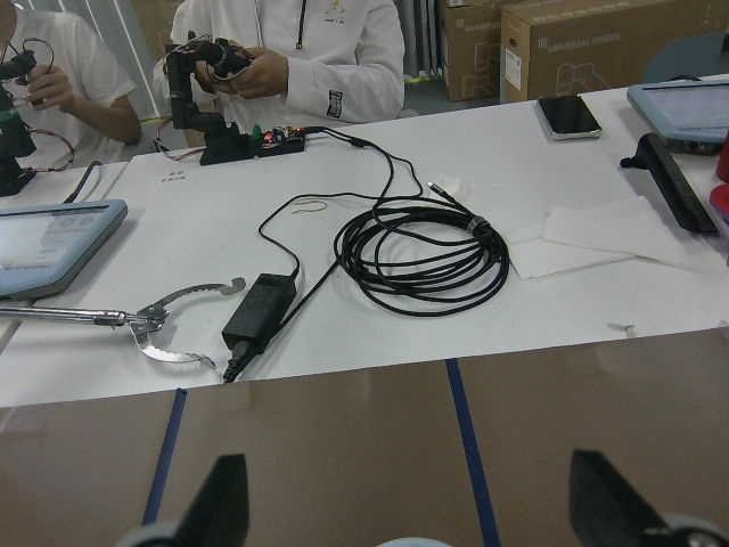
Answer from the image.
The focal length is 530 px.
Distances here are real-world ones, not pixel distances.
Say how far point (554, 275) is from point (232, 96). Reply in plain English.
The vector from point (554, 275) to point (232, 96) has a length of 84.9 cm.
What's the distance to point (46, 341) from the camera position? Reply in plain English.
The image puts point (46, 341) at a depth of 66.0 cm.
From point (232, 467), how far is point (46, 341)? Reply in plain English.
Taking depth into account, point (232, 467) and point (46, 341) are 64.0 cm apart.
What is the Euclidean distance between point (385, 212) and point (496, 449)? Reply in plain English.
A straight line from point (385, 212) to point (496, 449) would be 43.5 cm long.
Compute the depth of point (360, 98) in camera coordinates. Reply in plain English.
The camera depth at point (360, 98) is 119.6 cm.
Is point (385, 212) nearer the camera than point (554, 275), or is it the reverse? Reply in plain English.
In this photo, of point (385, 212) and point (554, 275), the one closer to the camera is point (554, 275).
